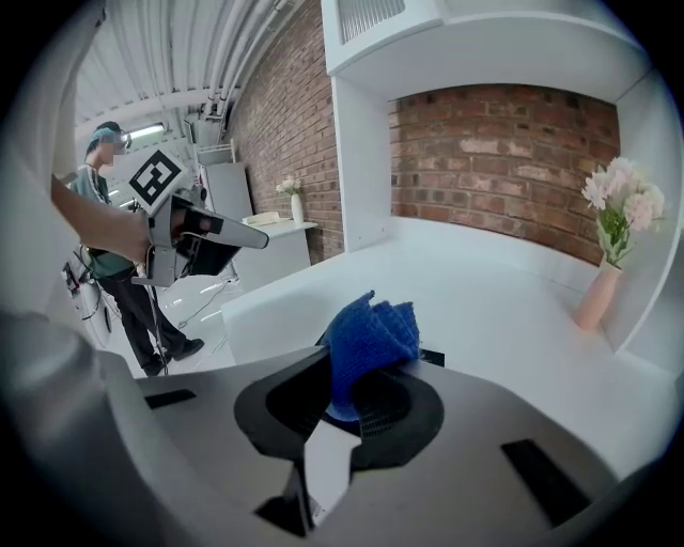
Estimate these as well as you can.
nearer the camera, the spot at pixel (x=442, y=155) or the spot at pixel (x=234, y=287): The spot at pixel (x=442, y=155)
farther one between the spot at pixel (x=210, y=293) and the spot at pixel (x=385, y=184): The spot at pixel (x=210, y=293)
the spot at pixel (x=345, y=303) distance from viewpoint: 281 millimetres
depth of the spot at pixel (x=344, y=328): 82 millimetres
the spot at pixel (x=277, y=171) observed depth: 1270 millimetres
